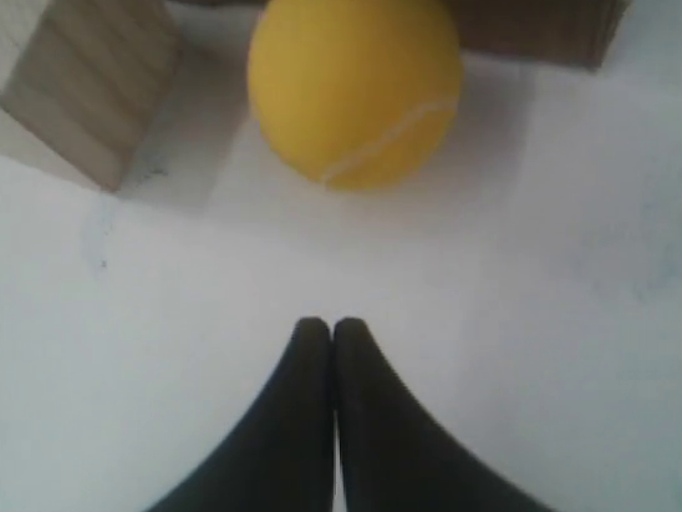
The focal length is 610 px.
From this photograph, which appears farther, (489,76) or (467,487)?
(489,76)

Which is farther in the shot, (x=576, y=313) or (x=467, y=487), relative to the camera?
(x=576, y=313)

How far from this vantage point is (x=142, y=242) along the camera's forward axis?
0.20m

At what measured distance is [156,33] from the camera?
0.676 feet

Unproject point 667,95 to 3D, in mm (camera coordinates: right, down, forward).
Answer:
(107, -53, 207)

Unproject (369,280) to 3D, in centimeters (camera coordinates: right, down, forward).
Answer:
(0.9, 0.8, 19.0)

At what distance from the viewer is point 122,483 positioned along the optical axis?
0.17 metres

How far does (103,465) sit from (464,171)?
0.462ft

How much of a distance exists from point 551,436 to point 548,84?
11.4cm

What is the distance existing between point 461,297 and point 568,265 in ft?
0.11

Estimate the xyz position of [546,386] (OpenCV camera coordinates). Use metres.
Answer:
(0.058, 0.037, 0.178)

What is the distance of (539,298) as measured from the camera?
18.6 centimetres

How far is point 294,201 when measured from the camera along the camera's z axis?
7.85 inches

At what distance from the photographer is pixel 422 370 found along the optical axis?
0.593ft

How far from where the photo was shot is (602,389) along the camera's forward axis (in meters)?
0.18

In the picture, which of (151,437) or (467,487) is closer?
(467,487)

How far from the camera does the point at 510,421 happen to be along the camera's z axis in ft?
0.57

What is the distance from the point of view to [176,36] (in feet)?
0.72

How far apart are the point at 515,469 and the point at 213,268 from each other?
0.10m

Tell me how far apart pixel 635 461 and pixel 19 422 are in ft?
0.57

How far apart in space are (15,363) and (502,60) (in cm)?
18.6
